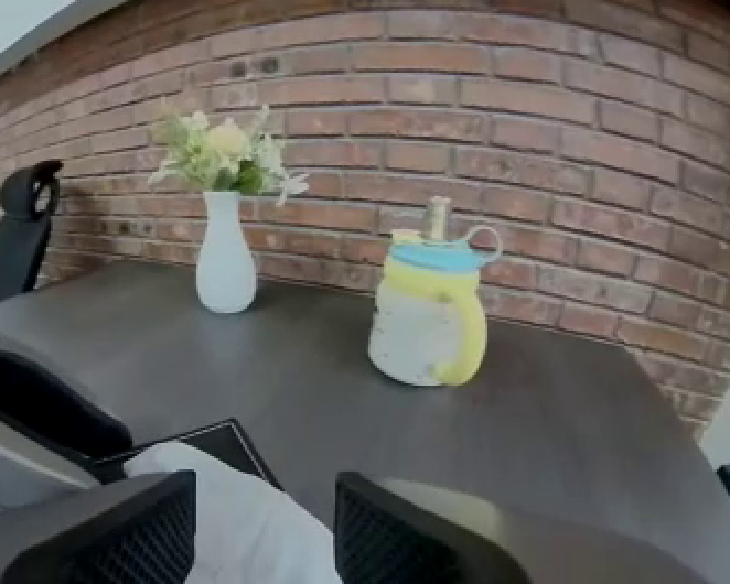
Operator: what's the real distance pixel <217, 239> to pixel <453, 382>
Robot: approx 40.1 centimetres
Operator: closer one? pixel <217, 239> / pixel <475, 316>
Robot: Pixel <475, 316>, it seems.
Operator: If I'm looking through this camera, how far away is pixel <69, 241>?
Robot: Close to 79.9 centimetres.
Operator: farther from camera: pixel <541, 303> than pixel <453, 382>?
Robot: Yes
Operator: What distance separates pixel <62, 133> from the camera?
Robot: Roughly 68.0 centimetres from the viewpoint.
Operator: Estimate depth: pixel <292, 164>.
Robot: Pixel <292, 164> sits about 62.8 centimetres away.
